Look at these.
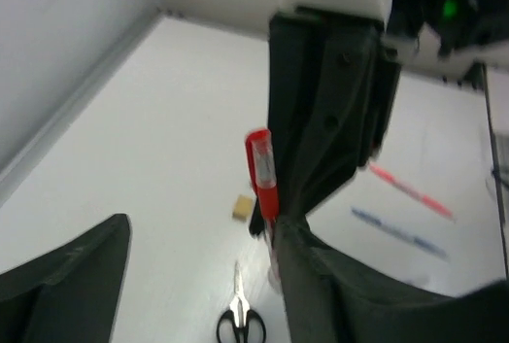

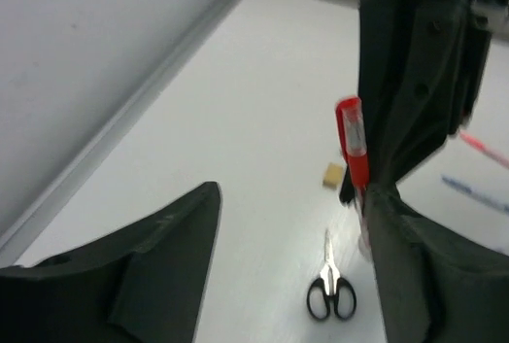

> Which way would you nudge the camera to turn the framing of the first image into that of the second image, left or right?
left
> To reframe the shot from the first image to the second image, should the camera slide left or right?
left
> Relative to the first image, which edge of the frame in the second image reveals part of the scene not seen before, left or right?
left
